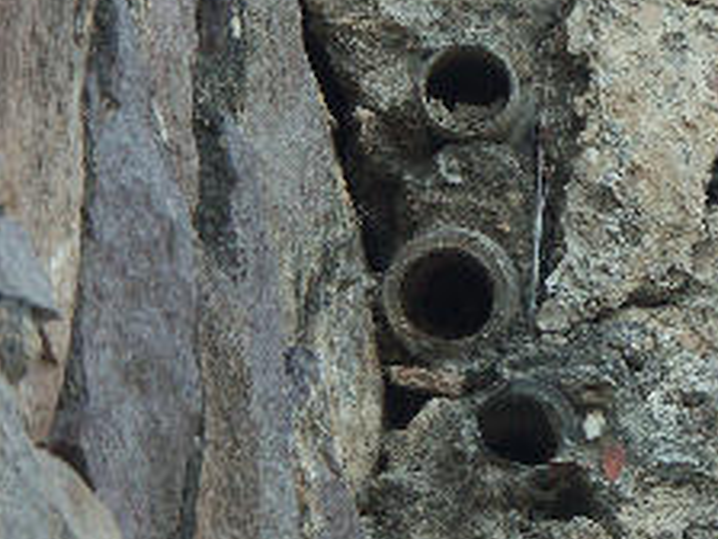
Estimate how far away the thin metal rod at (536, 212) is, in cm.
318.0
